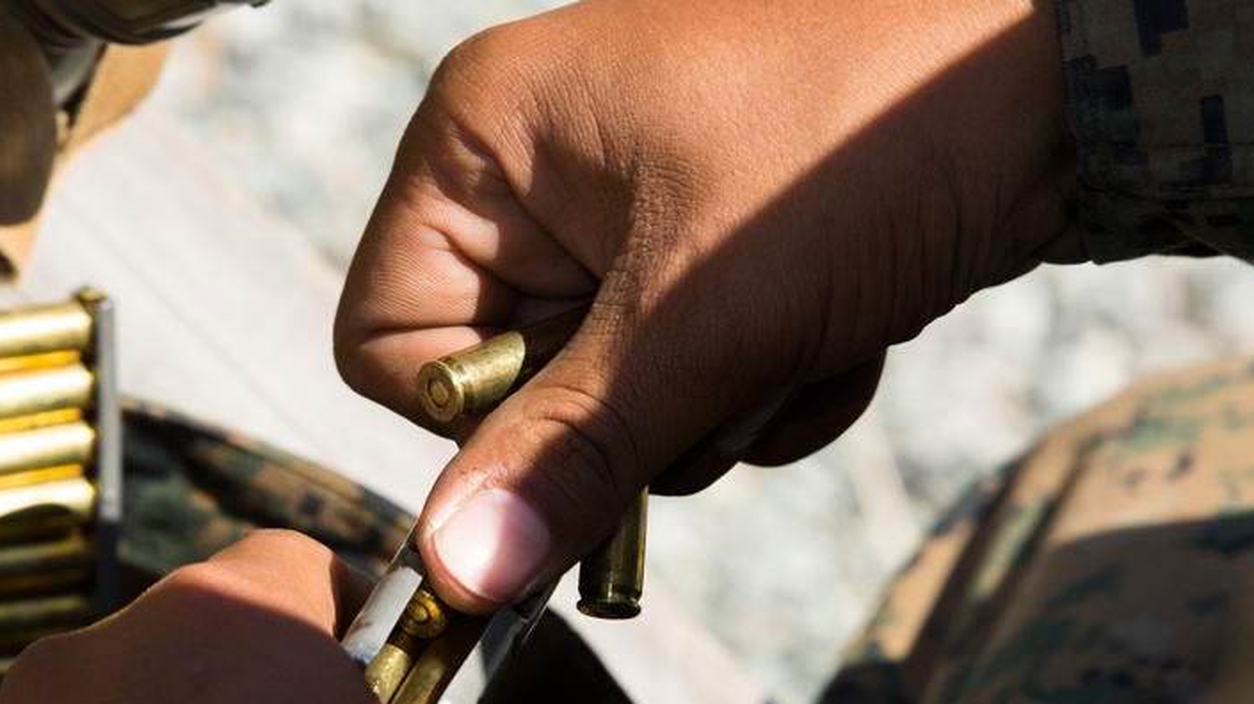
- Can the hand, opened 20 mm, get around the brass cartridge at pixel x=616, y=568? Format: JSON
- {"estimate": true}
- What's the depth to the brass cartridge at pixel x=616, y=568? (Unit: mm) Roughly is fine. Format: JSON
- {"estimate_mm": 389}
